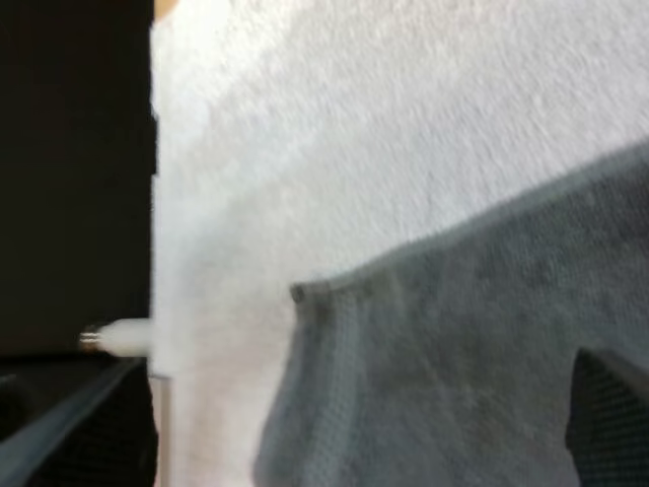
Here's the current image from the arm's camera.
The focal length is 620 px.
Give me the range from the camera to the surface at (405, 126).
32.0 cm

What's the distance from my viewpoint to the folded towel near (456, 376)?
28.6 cm

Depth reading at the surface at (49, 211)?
83.6 cm

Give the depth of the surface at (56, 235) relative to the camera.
83.9 cm

